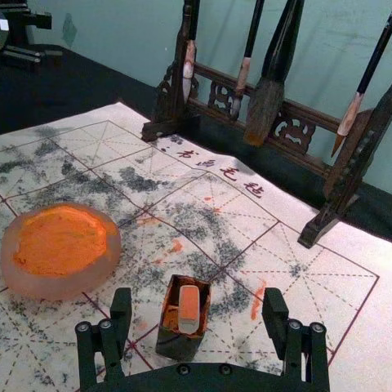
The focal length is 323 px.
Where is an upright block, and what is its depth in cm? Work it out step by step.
Pixel: (188, 308)
Edge pixels: (189, 285), (189, 334)
Apparent size = 334 - 285 = 49 px
Real size ≈ 2.6 cm
Distance from the camera = focal length · real size / apparent size = 323 · 2.6 / 49 = 17.1 cm
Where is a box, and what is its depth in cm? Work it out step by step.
Pixel: (179, 346)
Edge pixels: (160, 314), (206, 323)
Apparent size = √((206 - 160)² + (323 - 314)²) = 47 px
Real size ≈ 2.7 cm
Distance from the camera = focal length · real size / apparent size = 323 · 2.7 / 47 = 18.6 cm
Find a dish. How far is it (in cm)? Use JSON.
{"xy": [62, 244], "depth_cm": 26.1}
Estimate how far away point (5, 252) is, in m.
0.246
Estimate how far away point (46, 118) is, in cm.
46.8
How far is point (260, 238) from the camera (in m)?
0.309
